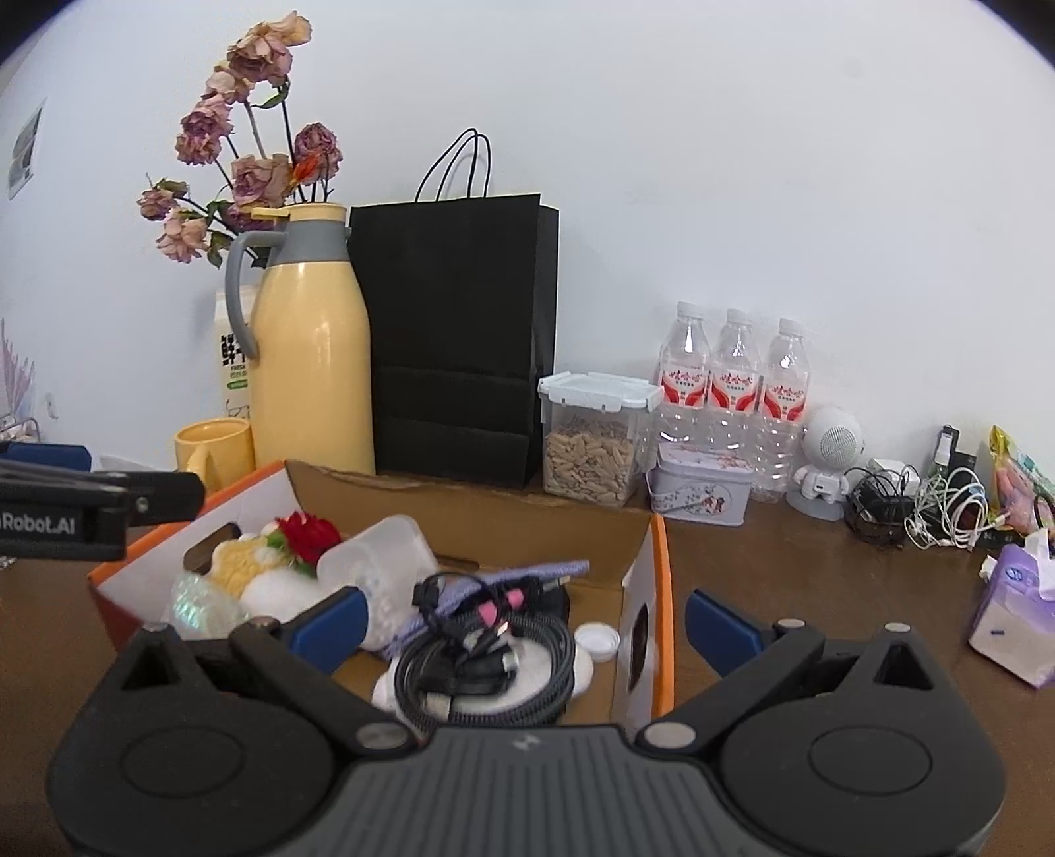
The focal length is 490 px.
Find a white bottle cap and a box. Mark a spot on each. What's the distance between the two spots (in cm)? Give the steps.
White bottle cap: at (599, 638), depth ~ 30.9 cm
Box: at (599, 420), depth ~ 50.2 cm
Offset across the image ~ 16.6 cm
Depth offset = 50.2 - 30.9 = 19.3 cm
Distance = sqrt(offset across the image**2 + depth offset**2) = sqrt(16.6**2 + 19.3**2) = 25.5 cm
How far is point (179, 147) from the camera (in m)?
0.42
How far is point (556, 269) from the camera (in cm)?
54.0
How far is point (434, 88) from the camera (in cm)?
53.0
